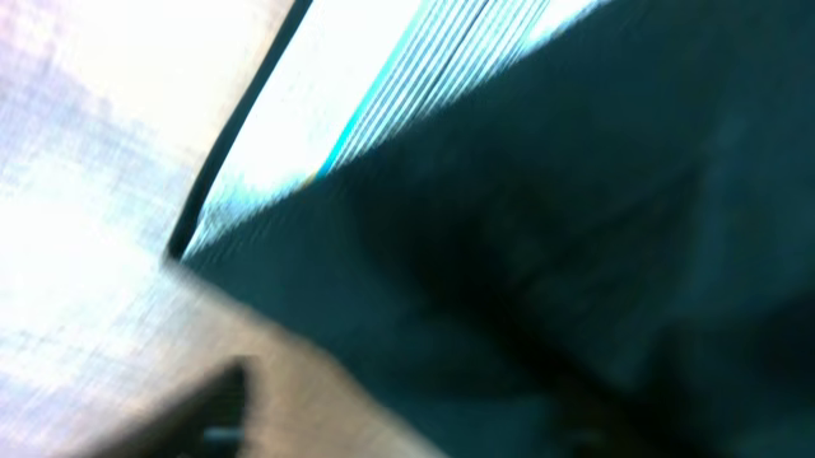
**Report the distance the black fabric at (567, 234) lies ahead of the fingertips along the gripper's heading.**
3 cm

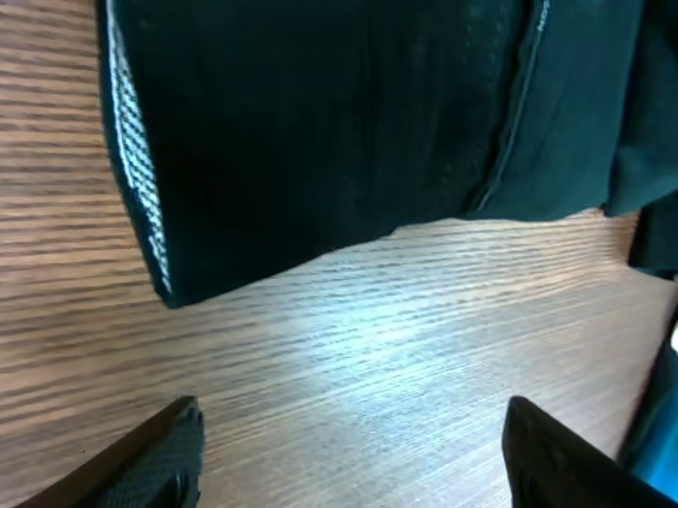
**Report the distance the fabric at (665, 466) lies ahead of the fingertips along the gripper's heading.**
21 cm

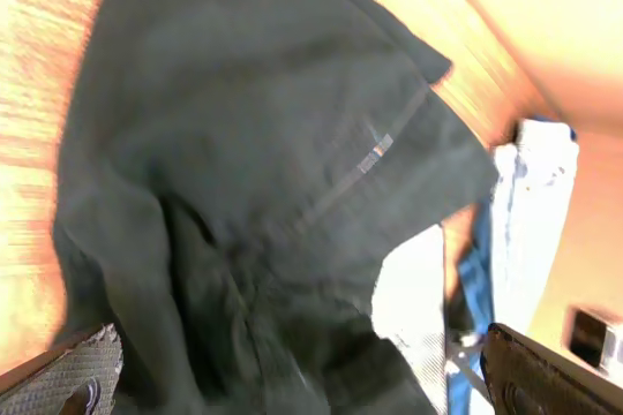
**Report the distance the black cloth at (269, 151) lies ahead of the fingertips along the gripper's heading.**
11 cm

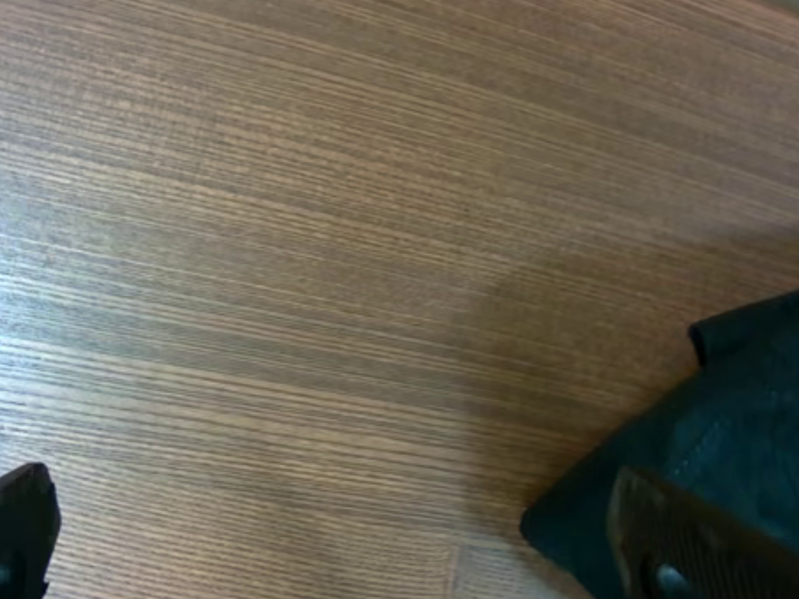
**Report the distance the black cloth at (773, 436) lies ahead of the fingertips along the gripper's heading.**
10 cm

